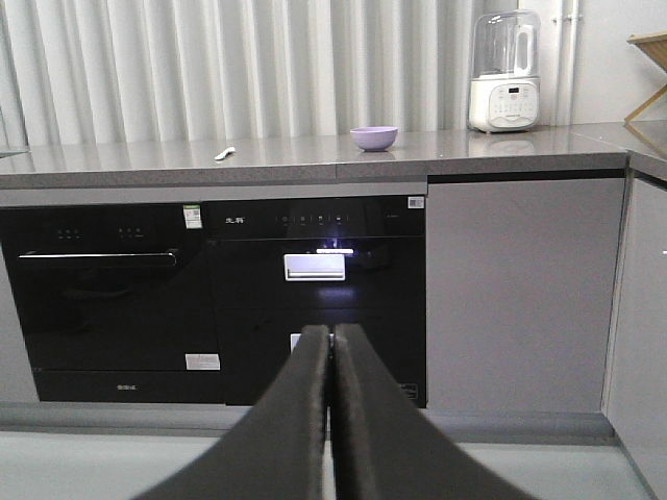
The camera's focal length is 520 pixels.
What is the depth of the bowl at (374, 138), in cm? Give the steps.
Physical size ≈ 11.0 cm
Opposite edges: (354, 140), (395, 137)
Size in the image = √((395 − 354)² + (140 − 137)²) = 41 px
Distance = focal length × physical size / size in the image = 520 × 11.0 / 41 = 139.5 cm
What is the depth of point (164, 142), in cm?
189.9
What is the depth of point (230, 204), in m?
1.348
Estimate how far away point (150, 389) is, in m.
1.551
